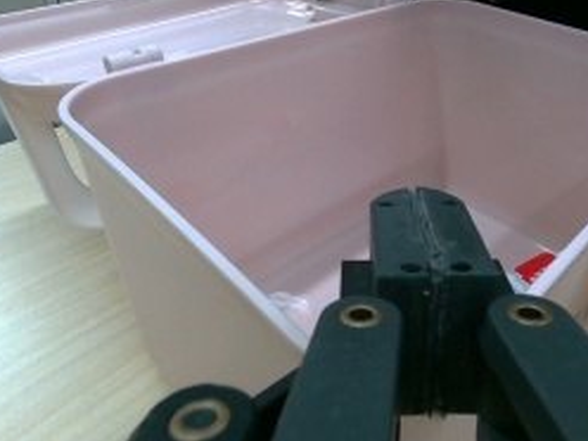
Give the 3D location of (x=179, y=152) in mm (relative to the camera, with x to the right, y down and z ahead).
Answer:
(-46, -28, 219)

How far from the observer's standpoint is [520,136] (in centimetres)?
28.2

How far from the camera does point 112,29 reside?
0.346 m

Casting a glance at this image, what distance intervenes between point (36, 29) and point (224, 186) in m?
0.173

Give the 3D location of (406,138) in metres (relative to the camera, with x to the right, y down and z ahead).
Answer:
(0.071, -0.051, 0.315)

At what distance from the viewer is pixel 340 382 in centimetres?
5.8

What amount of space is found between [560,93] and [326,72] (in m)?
0.125

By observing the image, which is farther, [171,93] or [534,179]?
[534,179]

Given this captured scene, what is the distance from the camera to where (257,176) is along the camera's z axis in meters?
0.253

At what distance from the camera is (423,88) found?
0.997ft

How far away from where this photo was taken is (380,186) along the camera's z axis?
318mm

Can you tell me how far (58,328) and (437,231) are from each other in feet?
0.759

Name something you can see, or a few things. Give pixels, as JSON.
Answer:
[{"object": "small red scrap", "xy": [534, 266]}]

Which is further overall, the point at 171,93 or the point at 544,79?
the point at 544,79

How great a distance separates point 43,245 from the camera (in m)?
0.322

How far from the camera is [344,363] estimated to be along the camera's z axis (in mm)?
62

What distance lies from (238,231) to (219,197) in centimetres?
2.3
